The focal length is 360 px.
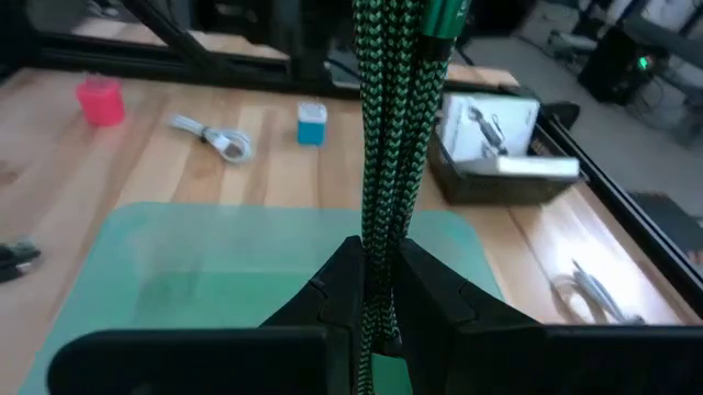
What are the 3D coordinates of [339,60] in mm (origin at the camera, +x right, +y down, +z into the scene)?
(-14, -201, 538)

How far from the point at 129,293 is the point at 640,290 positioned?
0.446 metres

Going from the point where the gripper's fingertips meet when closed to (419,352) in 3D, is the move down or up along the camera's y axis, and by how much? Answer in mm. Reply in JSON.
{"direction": "down", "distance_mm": 17}

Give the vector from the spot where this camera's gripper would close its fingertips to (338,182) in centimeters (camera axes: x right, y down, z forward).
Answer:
(-2.2, -3.1, 28.0)

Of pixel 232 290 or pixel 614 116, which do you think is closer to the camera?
pixel 232 290

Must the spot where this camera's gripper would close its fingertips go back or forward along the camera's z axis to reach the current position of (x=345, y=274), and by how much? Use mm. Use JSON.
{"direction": "back", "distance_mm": 30}

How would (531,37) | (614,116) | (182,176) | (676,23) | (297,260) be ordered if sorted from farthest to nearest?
(531,37)
(676,23)
(614,116)
(182,176)
(297,260)

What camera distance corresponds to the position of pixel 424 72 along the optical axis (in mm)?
78

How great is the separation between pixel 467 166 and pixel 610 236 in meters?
0.194

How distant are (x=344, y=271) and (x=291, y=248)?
0.736 ft

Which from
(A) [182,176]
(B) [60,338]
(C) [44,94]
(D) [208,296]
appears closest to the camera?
(B) [60,338]

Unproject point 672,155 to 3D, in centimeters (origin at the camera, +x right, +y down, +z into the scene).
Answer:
(214.9, -26.1, 236.2)

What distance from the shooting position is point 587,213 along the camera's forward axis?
420 mm

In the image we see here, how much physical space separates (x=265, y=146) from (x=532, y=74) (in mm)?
3214

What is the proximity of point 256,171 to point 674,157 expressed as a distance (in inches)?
117.63

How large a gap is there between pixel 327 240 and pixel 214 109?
0.846ft

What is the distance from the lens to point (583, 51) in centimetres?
323.1

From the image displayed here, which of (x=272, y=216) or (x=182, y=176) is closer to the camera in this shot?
(x=272, y=216)

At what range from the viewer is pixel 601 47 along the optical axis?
285.8 centimetres

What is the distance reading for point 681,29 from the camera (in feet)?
9.591

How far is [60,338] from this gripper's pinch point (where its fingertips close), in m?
0.177

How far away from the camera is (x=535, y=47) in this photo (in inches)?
138.05

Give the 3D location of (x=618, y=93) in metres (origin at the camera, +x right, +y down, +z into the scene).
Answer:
(2.125, -0.794, 2.800)

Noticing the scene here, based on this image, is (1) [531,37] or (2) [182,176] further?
(1) [531,37]

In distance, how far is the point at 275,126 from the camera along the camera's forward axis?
17.60 inches

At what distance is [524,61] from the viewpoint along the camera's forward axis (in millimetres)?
3183

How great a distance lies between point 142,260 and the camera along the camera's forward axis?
25.8cm
